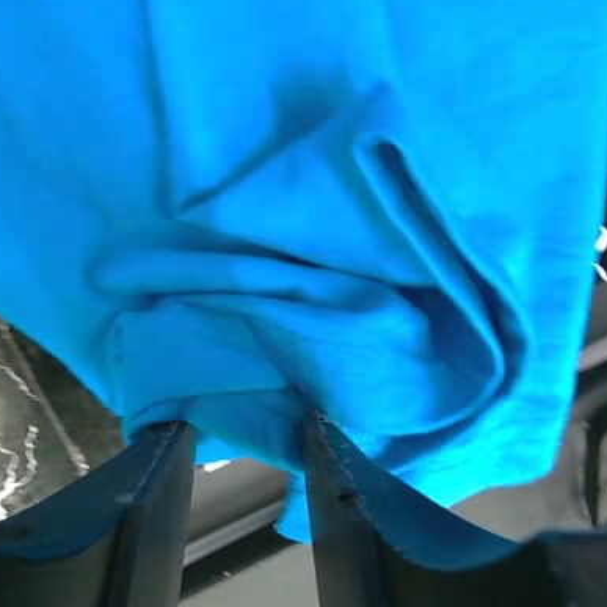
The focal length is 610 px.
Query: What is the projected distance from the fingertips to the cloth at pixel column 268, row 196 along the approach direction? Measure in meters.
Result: 0.03 m
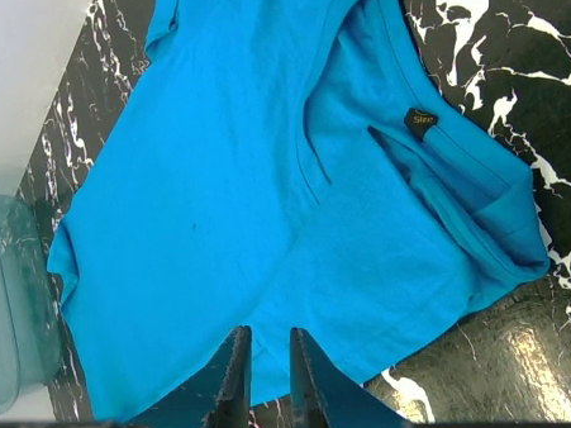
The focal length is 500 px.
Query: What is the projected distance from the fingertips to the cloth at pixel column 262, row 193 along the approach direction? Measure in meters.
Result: 0.21 m
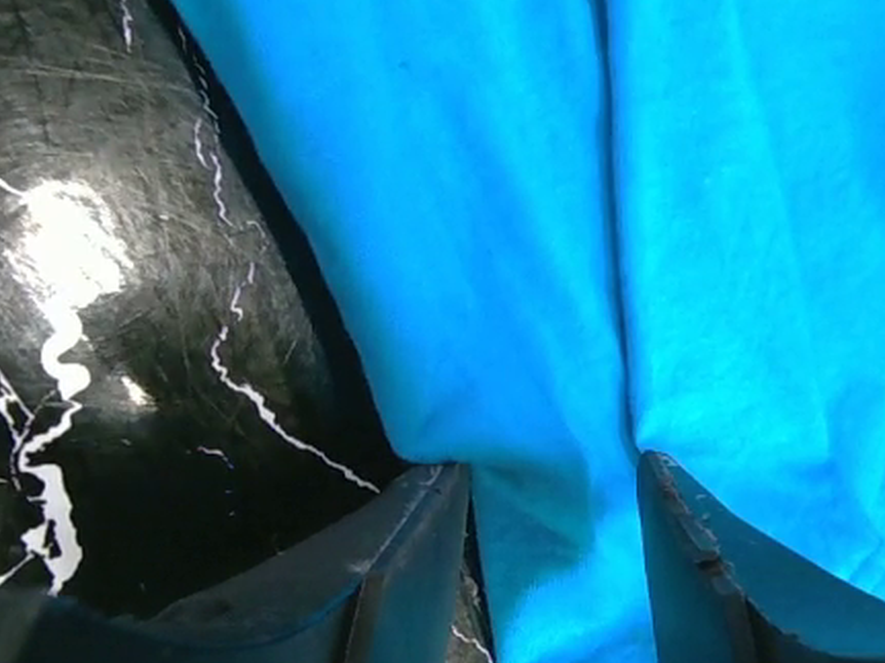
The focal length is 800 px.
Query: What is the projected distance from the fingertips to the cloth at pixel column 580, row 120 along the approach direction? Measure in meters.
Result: 0.05 m
